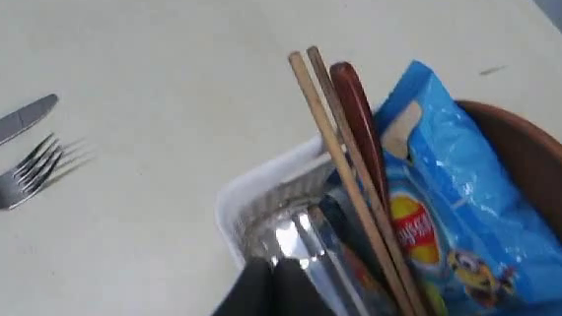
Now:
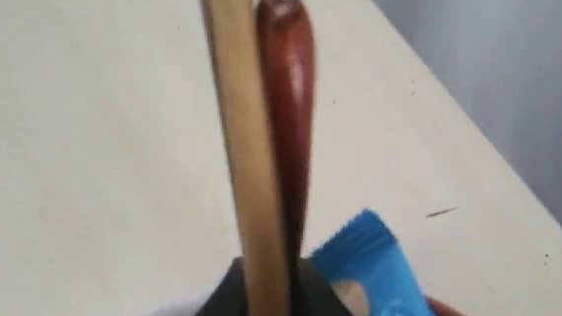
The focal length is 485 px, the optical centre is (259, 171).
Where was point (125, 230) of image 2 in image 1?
[249, 99]
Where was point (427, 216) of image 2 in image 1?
[480, 73]
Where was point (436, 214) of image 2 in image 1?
[488, 72]
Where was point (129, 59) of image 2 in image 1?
out of view
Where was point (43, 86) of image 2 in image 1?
[181, 0]
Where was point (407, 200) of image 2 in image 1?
[460, 65]
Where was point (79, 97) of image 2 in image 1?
[206, 7]
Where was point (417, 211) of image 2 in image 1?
[468, 73]
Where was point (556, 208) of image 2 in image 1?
out of view
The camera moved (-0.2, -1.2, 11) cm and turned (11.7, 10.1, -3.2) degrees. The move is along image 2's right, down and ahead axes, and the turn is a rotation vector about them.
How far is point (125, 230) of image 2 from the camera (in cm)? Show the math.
In image 1: (249, 99)
Lens distortion: small
Without the rotation = (249, 99) rotated by (-11.7, -10.1, 3.2) degrees = (164, 196)
Disparity in x = 164 - 125 = 39 px
Pixels from centre = 164 - 259 = -95 px
Depth = (focal length · move right - pixels from centre · move ahead) / disparity = (485 · (-0.2) - (-95) · 11) / 39 = (-97 - (-1045)) / 39 = 948 / 39 = 24.3 cm
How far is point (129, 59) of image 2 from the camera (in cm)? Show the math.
In image 1: out of view, so can't triangulate
Depth by eye ≈ 30.0 cm
